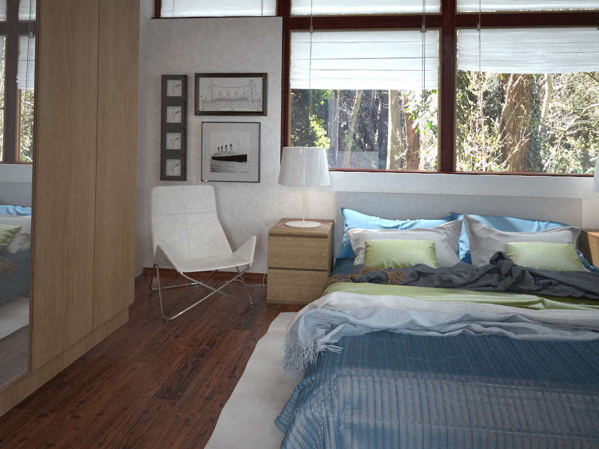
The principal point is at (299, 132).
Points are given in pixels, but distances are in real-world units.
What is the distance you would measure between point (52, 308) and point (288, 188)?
2.30 m

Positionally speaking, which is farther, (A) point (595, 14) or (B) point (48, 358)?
(A) point (595, 14)

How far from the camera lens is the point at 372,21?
4292 millimetres

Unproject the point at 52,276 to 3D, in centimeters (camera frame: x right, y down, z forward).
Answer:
(-103, 61, 214)

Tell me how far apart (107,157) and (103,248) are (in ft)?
1.49

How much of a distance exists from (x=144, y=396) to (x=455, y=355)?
1379 mm

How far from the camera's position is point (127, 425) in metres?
2.06

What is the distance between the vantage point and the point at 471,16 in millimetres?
4183

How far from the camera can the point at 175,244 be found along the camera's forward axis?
370cm

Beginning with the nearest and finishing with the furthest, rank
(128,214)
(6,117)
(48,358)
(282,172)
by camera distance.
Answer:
(6,117) < (48,358) < (128,214) < (282,172)

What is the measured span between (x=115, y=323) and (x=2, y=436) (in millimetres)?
809

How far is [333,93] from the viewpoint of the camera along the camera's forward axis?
4.33m

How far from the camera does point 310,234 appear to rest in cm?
356

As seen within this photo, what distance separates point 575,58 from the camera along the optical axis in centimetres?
403

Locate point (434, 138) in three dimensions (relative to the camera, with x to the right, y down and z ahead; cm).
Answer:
(112, 6, 421)

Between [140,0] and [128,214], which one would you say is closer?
[128,214]

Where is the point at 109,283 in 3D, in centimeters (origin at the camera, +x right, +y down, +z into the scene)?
(-97, 78, 261)

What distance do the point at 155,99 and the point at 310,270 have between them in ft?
6.55

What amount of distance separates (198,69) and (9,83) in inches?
98.3

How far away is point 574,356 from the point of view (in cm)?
206

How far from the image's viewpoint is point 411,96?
4244 millimetres

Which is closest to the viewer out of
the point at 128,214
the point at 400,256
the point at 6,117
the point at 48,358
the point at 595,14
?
the point at 6,117

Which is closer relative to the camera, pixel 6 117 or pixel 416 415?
pixel 416 415
